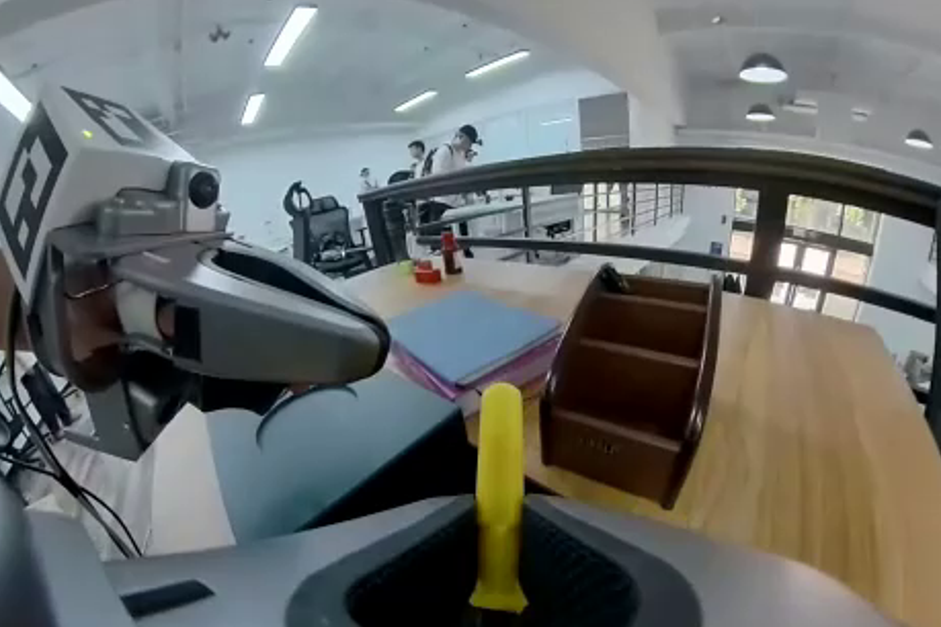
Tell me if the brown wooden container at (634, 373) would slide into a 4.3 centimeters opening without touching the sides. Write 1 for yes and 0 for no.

0

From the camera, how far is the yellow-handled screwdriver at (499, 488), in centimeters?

Approx. 10.9 centimeters

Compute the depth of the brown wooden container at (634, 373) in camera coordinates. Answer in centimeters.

Approx. 20.9 centimeters

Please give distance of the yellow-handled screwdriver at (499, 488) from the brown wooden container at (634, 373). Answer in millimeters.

Approx. 142 millimeters

